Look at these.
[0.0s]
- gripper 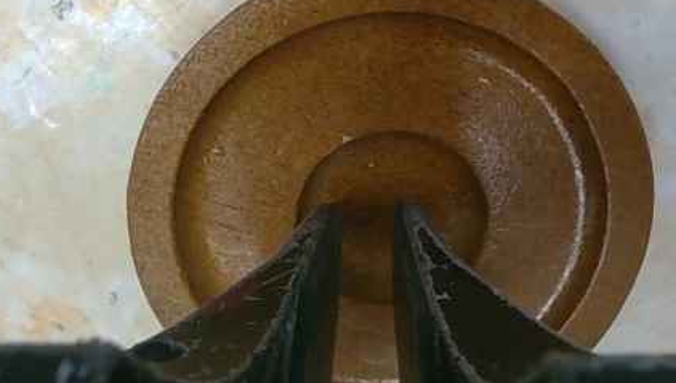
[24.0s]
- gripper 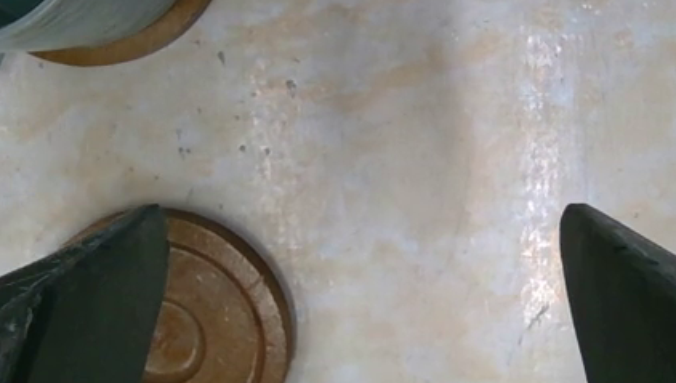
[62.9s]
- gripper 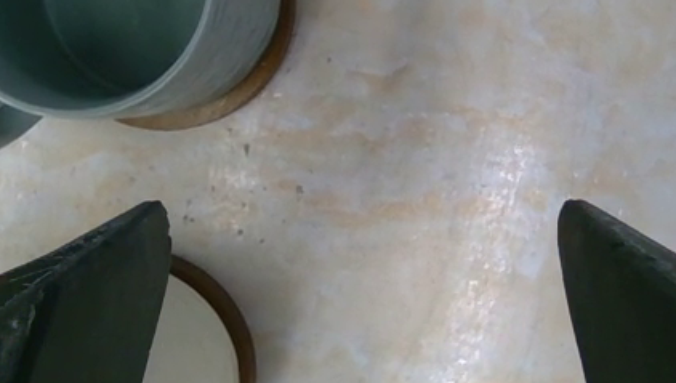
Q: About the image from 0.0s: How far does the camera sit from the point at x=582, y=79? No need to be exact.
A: 135mm
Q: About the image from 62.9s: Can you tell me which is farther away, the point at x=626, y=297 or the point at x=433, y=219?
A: the point at x=433, y=219
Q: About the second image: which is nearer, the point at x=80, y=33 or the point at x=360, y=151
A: the point at x=80, y=33
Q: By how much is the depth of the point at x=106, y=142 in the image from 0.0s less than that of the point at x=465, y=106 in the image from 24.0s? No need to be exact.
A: 118mm
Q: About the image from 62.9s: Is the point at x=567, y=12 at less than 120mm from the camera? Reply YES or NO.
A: NO
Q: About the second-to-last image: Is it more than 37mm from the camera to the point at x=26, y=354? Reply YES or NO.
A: YES
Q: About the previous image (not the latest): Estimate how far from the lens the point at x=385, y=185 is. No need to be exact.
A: 280mm
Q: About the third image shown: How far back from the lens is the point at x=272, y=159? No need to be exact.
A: 308mm
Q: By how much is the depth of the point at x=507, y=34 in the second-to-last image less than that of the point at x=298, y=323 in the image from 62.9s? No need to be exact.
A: 59mm
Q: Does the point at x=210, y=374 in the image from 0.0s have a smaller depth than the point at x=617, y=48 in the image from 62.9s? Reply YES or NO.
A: YES
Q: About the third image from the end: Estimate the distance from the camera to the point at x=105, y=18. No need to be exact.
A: 140mm
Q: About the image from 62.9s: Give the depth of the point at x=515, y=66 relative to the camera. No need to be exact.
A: 292mm
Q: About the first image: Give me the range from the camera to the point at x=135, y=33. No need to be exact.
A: 141mm
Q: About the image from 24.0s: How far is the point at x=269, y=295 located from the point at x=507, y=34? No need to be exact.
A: 139mm
